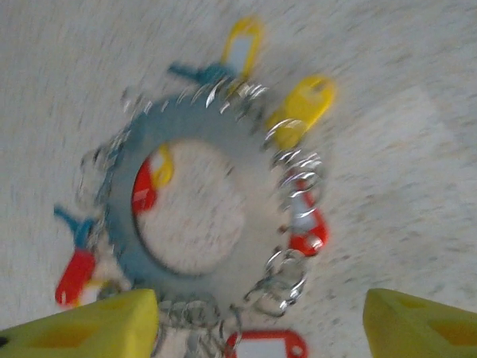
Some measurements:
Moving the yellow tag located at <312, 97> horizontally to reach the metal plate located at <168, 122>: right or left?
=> Left.
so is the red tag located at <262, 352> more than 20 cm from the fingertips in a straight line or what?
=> No.
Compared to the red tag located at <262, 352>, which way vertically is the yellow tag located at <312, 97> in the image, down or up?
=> Up.
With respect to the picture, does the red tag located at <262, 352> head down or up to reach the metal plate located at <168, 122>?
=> Up.
